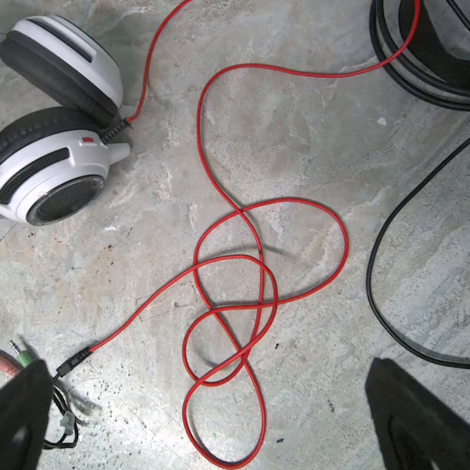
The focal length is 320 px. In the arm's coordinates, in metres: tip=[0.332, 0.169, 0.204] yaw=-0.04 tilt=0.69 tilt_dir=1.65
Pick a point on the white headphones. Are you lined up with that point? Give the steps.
White headphones: pixel (47, 159)
Going straight down, the gripper lands at: (228, 303)
Offset right in the picture ≈ -0.123 m
Offset up in the picture ≈ 0.100 m
Picture right, in the arm's axes = (cos(yaw), sin(yaw)) = (cos(-0.04), sin(-0.04)) = (0.999, -0.040)
Picture up, in the arm's axes = (-sin(yaw), cos(yaw)) = (0.040, 0.999)
Move = offset right * picture right + offset up * picture up = -0.123 * (0.999, -0.040) + 0.100 * (0.040, 0.999) = (-0.119, 0.105) m
Target = tip + move = (0.332, 0.169) + (-0.119, 0.105) = (0.213, 0.274) m
Length of the move = sqrt((-0.119)^2 + 0.105^2) = 0.159 m
Lined up (within 0.02 m)? 0.159 >= 0.02, so no
